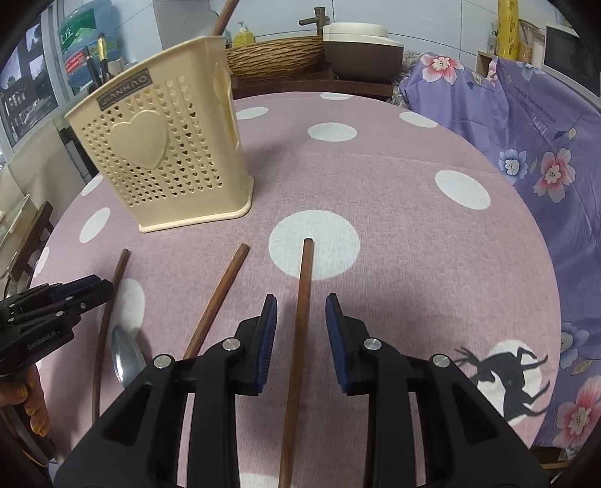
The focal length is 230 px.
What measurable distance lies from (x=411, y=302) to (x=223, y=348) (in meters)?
0.120

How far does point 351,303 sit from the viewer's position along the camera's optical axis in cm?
14.4

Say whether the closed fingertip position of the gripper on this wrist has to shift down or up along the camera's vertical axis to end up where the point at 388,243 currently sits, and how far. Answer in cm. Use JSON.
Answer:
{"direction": "up", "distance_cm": 3.6}

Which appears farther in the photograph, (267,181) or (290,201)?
(267,181)

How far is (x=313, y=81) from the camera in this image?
0.548 m

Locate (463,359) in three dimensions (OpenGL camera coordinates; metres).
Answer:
(0.104, -0.075, -0.107)

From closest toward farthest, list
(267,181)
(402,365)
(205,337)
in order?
(402,365) → (205,337) → (267,181)

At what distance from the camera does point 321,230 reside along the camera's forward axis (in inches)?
7.31

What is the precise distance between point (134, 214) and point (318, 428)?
242 millimetres

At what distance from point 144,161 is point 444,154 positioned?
338 millimetres

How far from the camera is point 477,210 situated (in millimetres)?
184

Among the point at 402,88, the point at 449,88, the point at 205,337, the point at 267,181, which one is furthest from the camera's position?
the point at 402,88

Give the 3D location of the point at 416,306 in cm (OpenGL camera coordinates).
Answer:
(7.6, -4.3, -13.6)

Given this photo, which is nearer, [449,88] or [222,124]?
[222,124]

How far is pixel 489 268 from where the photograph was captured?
5.64 inches

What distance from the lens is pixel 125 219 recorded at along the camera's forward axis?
22.9 centimetres

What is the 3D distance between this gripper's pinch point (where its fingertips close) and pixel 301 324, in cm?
1.7

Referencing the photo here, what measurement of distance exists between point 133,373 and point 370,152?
1.038 feet

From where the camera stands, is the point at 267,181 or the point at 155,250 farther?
the point at 267,181

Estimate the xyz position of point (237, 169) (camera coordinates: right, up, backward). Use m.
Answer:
(-0.053, 0.061, -0.182)

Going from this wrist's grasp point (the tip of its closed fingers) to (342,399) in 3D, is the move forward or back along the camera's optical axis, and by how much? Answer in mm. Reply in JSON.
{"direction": "back", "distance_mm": 23}

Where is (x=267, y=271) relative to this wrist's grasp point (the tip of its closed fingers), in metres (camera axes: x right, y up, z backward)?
(-0.026, 0.016, -0.037)

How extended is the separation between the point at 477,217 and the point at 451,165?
9.2 centimetres

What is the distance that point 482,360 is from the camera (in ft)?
0.335

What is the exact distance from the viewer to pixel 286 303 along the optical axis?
0.148 metres

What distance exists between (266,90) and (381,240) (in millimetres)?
645

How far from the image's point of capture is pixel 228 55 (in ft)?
1.826
